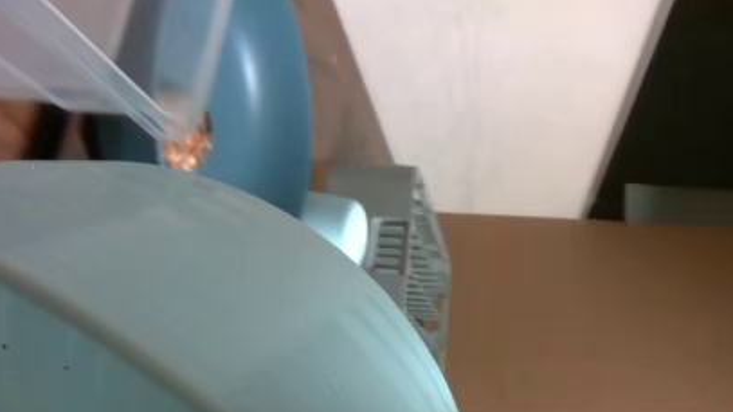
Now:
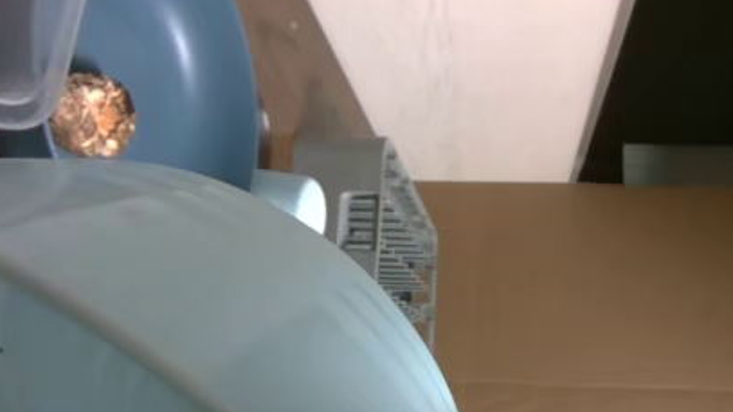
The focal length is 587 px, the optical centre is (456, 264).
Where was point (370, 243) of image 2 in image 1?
[397, 268]
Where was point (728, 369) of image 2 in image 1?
[732, 407]
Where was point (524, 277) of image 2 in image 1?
[533, 310]
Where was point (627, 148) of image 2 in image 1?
[629, 188]
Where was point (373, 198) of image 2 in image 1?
[403, 225]
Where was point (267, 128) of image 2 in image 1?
[314, 153]
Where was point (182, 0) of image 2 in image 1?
[256, 32]
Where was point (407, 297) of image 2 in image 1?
[421, 322]
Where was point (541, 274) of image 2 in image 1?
[549, 307]
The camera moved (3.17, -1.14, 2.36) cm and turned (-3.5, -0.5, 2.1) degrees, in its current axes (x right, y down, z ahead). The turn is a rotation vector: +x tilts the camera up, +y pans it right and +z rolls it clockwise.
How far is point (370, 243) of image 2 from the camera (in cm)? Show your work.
In image 1: (397, 268)
Lens distortion: small
With the camera's turn undone = (397, 268) rotated by (3.5, 0.5, -2.1) degrees = (402, 234)
Parallax in x = 402 - 370 = 32 px
Pixels from centre = 402 - 456 = -54 px
Depth = (focal length * move right - pixels from centre * move ahead) / parallax = (587 * 3.17 - (-54) * 2.36) / 32 = (1860.79 - (-127.44)) / 32 = 1988.23 / 32 = 62.1 cm
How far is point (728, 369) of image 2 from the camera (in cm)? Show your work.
In image 1: (732, 407)
Lens distortion: small
With the camera's turn undone = (732, 407) rotated by (3.5, 0.5, -2.1) degrees = (739, 360)
Parallax in x = 739 - 728 = 11 px
Pixels from centre = 739 - 456 = 283 px
Depth = (focal length * move right - pixels from centre * move ahead) / parallax = (587 * 3.17 - 283 * 2.36) / 11 = (1860.79 - 667.88) / 11 = 1192.91 / 11 = 108.4 cm
